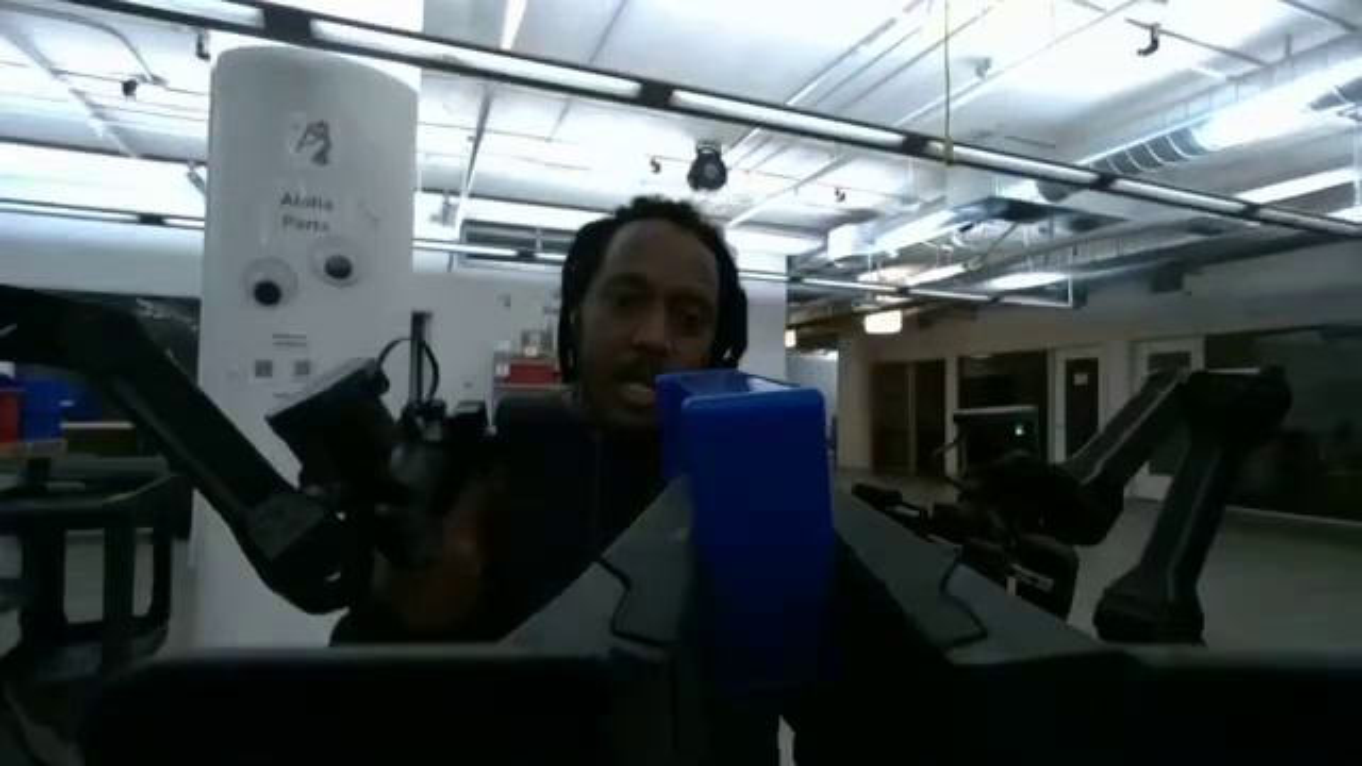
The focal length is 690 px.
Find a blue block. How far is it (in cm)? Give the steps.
Pixel: (745, 439)
Edges: (693, 534), (830, 521)
Span in pixels = sqrt((830 - 693)^2 + (534 - 521)^2) = 138 px
Real span: about 1.6 cm
Distance = focal length * real span / span in pixels = 690 * 1.6 / 138 = 8.0 cm
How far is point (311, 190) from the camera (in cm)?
102.4
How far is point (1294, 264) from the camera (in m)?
4.868
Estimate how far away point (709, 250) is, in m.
0.644
